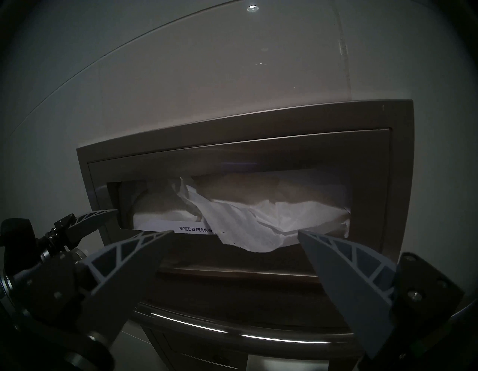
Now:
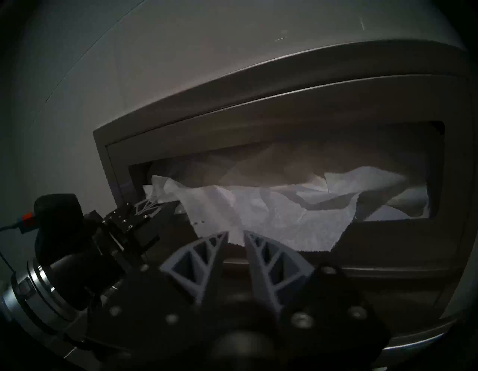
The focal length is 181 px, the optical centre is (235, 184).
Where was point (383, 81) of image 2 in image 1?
[300, 139]
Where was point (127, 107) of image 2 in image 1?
[108, 133]
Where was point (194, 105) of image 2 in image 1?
[164, 142]
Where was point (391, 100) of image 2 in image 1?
[305, 153]
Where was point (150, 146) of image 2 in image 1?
[127, 169]
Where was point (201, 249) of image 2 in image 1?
on the gripper
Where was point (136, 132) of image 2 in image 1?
[115, 156]
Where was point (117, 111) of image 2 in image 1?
[99, 135]
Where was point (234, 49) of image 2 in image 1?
[196, 104]
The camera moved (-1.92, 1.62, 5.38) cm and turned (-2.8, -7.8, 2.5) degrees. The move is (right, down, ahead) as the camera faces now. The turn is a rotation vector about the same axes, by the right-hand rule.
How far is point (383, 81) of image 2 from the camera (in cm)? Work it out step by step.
In image 1: (300, 139)
Lens distortion: too large to triangulate
Depth by eye ≈ 10.3 cm
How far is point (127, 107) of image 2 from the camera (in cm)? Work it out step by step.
In image 1: (108, 133)
Lens distortion: too large to triangulate
Depth by eye ≈ 20.1 cm
